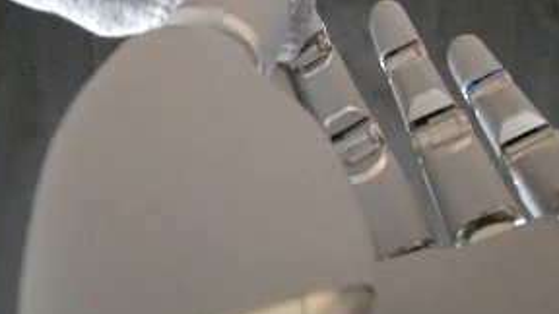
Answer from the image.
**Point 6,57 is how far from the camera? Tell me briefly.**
About 0.616 metres from the camera.

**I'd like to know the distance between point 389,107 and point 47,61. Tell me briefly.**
That's roughly 0.489 metres.

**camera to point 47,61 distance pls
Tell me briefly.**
0.614 metres.

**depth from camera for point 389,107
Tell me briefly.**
I'd say 0.607 metres.

